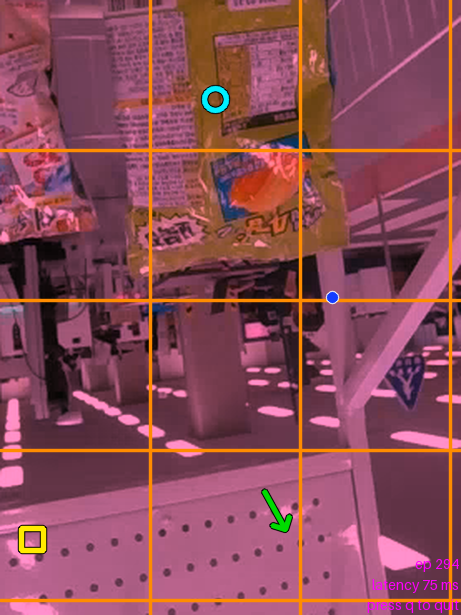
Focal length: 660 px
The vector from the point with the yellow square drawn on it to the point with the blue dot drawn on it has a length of two hundred sixty-six millimetres.
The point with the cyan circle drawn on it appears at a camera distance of four hundred seventeen millimetres.
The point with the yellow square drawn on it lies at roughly four hundred twenty-four millimetres from the camera.
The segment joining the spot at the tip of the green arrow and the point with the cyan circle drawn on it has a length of two hundred ninety-eight millimetres.
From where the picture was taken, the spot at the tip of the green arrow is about four hundred seventy-six millimetres away.
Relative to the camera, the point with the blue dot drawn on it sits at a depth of five hundred three millimetres.
